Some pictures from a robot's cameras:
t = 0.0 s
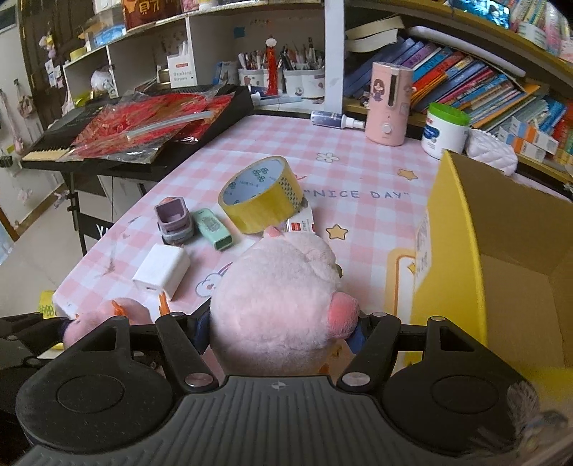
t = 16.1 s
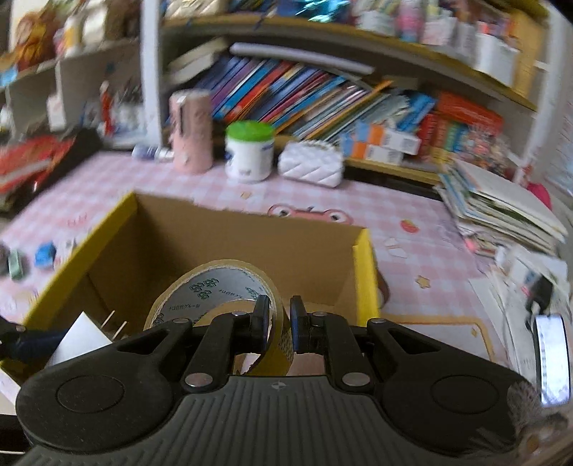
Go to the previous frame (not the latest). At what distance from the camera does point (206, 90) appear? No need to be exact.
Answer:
around 0.60 meters
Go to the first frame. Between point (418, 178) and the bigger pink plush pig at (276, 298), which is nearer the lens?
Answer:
the bigger pink plush pig at (276, 298)
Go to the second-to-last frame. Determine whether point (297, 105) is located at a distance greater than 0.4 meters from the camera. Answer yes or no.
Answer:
yes
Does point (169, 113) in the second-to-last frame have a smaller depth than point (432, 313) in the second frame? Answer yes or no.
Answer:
no
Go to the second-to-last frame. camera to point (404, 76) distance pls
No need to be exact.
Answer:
around 0.39 meters
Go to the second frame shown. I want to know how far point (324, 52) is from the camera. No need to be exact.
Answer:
around 0.52 meters
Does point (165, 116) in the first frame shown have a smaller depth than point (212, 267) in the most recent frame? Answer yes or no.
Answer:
no
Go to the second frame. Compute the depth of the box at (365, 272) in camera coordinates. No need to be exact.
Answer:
around 0.21 meters
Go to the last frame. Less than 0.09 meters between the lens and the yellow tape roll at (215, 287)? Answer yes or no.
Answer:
no
